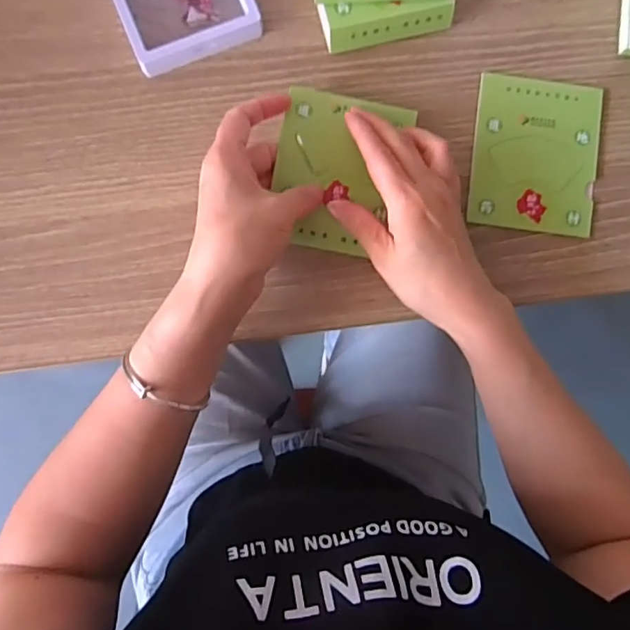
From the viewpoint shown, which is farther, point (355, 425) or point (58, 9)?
point (355, 425)

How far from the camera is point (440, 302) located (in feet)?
1.100

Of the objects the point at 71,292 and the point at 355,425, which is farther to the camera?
the point at 355,425

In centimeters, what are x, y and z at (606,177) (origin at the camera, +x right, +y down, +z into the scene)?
(21.3, -10.1, 39.3)

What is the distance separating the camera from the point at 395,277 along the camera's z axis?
13.50 inches

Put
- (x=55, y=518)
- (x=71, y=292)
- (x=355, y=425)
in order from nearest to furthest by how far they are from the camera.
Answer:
(x=55, y=518), (x=71, y=292), (x=355, y=425)

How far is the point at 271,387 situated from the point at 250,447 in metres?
0.076

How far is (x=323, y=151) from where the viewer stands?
368 mm

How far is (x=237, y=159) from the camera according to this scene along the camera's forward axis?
1.068 feet

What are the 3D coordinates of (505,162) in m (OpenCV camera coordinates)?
(0.136, -0.109, 0.387)

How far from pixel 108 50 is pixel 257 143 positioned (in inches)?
5.30

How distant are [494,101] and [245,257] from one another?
22.3cm

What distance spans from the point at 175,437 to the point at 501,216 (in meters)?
0.267

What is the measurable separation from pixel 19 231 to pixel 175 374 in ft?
0.565

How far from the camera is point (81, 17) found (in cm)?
38.8

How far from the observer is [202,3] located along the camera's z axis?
0.385 metres

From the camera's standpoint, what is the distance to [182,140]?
39.3 cm

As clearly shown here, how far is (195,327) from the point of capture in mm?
310

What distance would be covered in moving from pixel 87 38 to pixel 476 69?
27.9 centimetres

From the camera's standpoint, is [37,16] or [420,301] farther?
[37,16]

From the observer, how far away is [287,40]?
396 millimetres

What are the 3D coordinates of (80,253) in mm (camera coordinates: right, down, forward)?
(-163, -43, 386)

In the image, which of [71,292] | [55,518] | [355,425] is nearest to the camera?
[55,518]
